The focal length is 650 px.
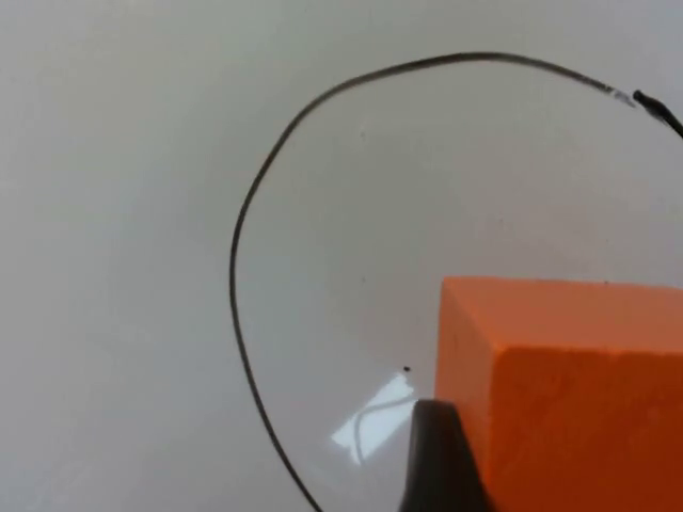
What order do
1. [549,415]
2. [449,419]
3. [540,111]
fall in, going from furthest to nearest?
[540,111], [449,419], [549,415]

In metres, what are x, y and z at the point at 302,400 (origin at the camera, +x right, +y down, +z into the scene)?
(-0.009, 0.031, 0.160)

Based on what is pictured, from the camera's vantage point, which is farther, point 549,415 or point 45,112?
point 45,112

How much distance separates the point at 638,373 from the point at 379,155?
81 mm

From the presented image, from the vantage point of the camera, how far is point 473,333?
10.2cm

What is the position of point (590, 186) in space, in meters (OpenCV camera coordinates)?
(0.056, -0.020, 0.148)

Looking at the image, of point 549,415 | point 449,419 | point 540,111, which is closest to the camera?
point 549,415

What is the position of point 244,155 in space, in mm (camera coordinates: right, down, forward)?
(-22, -28, 151)

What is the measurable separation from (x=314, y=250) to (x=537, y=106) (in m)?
0.060

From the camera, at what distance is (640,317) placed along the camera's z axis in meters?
0.106

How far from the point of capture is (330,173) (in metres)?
0.150

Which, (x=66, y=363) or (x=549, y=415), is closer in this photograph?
(x=549, y=415)

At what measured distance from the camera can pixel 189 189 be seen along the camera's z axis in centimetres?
15.3

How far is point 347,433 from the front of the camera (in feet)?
0.525

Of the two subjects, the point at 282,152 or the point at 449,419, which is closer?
the point at 449,419

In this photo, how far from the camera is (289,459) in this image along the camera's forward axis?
6.40 inches

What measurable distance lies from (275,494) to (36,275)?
0.262 ft

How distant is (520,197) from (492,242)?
0.47 inches

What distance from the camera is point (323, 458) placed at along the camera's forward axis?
0.531 feet

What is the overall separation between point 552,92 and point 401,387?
0.249ft

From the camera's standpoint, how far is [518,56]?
0.144 meters

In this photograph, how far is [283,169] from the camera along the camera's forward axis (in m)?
0.151

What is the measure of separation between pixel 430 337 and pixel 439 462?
0.063 m
